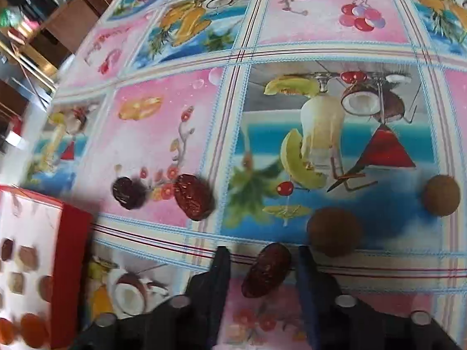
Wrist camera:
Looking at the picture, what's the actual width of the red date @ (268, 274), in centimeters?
1.7 cm

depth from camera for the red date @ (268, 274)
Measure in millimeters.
117 mm

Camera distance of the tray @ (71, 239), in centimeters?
14.3 cm

